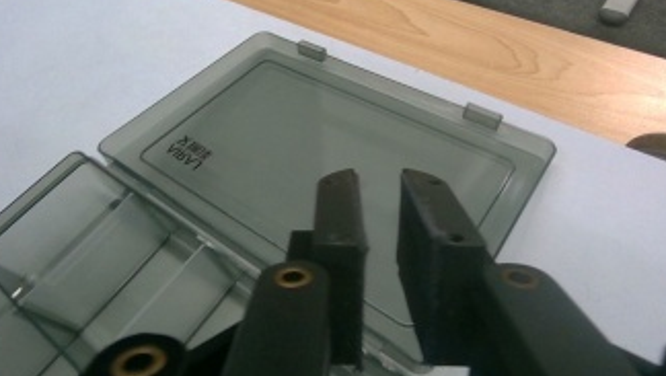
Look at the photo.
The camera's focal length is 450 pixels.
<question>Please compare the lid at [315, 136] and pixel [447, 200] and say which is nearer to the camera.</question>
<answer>Comparing the lid at [315, 136] and pixel [447, 200], the smaller distance from the camera belongs to pixel [447, 200].</answer>
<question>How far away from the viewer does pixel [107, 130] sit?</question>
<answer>The distance between the lens and pixel [107, 130] is 29.1 centimetres.</answer>
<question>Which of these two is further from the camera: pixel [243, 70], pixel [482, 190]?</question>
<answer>Comparing pixel [482, 190] and pixel [243, 70], the more distant object is pixel [243, 70].</answer>
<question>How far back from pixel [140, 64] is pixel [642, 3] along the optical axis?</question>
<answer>The depth gap between pixel [140, 64] and the farther pixel [642, 3] is 88.5 centimetres.</answer>
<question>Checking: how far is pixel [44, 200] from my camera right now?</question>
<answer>The z-distance from the camera to pixel [44, 200] is 22.0 centimetres.</answer>
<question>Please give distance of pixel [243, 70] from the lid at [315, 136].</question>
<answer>The segment joining pixel [243, 70] and the lid at [315, 136] has a length of 8.0 centimetres.</answer>
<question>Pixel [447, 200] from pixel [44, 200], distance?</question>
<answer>distance from pixel [447, 200] to pixel [44, 200] is roughly 20.9 centimetres</answer>
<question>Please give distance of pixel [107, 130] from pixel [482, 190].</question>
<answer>Measured in 3D, the distance from pixel [107, 130] to pixel [482, 190] is 23.5 centimetres.</answer>
